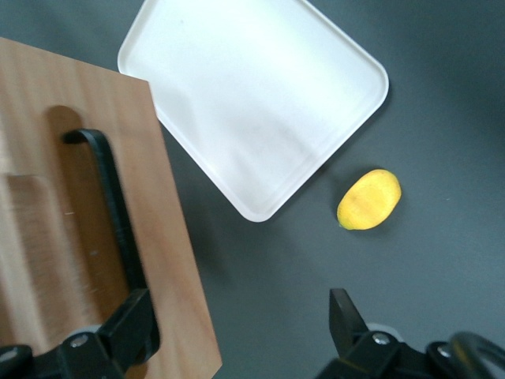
1. If the robot was trying to centre the yellow lemon, did its aim overshoot to the left? Format: JSON
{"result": "yes"}
2. Which vertical edge of the picture, left or right, is nearest to the yellow lemon? Format: JSON
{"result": "right"}
